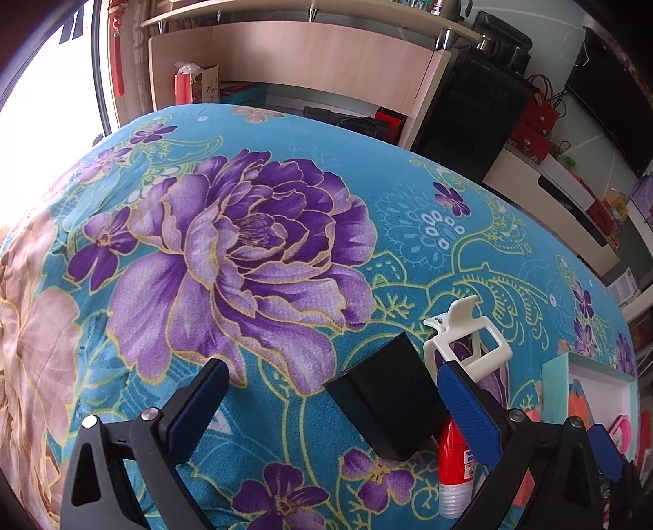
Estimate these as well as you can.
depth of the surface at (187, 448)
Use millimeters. The surface at (187, 448) sits about 63 millimeters away.
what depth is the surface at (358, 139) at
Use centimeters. 25.8 centimeters or so.
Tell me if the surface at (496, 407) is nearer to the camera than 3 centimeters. No.
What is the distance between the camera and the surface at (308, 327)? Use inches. The depth is 5.3 inches.
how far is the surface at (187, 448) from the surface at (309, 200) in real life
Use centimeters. Somewhere around 17.8 centimeters.
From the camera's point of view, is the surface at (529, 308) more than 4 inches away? Yes.
